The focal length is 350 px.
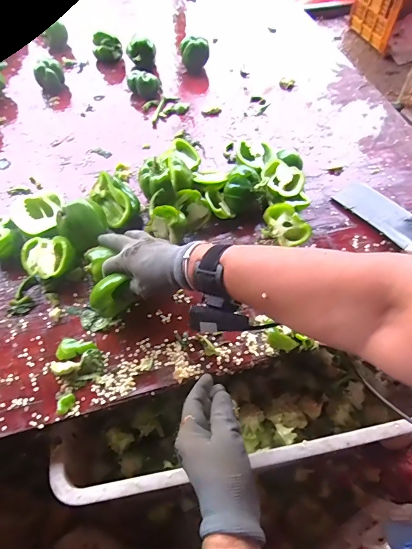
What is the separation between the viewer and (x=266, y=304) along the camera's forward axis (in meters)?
0.33

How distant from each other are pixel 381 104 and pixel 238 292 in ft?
2.05

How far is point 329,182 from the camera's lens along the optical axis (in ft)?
2.01

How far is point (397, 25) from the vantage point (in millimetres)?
1513

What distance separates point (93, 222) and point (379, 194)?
0.47 meters

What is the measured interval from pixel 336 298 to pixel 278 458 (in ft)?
0.86

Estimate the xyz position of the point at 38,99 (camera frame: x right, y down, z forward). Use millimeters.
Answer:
(-348, -364, 730)

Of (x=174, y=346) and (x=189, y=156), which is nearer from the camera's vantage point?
(x=174, y=346)

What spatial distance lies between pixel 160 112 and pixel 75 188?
0.24 meters

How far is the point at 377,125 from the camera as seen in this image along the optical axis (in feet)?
2.30

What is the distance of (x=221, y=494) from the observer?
0.31 meters

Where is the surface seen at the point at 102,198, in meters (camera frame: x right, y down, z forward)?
(-0.165, -0.122, 0.559)

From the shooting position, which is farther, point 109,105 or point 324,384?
point 109,105

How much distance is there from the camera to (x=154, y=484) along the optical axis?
42.2 centimetres

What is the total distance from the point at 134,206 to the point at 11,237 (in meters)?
0.18

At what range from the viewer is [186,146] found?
1.995 feet

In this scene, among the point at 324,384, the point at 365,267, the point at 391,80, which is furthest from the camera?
the point at 391,80

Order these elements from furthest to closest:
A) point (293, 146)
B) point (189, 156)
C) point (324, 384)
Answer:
1. point (293, 146)
2. point (189, 156)
3. point (324, 384)

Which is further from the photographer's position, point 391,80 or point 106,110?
point 391,80

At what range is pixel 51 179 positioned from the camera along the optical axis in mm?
606

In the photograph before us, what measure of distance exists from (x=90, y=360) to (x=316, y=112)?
64.7 centimetres

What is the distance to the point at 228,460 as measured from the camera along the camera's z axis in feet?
1.06

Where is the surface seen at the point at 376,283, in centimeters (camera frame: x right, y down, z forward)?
(12.4, 0.6, 25.5)
